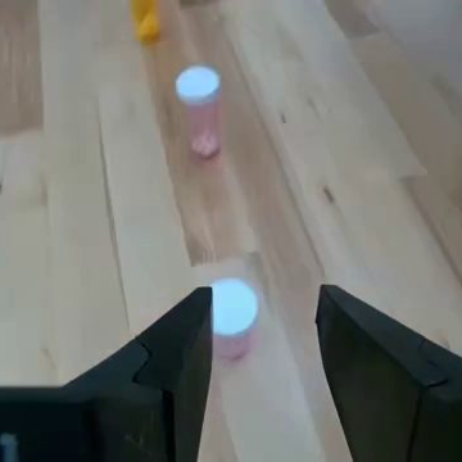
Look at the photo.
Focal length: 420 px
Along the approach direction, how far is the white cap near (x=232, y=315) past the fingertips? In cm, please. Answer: 6.7 centimeters.
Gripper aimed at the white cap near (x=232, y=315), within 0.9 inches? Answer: No.
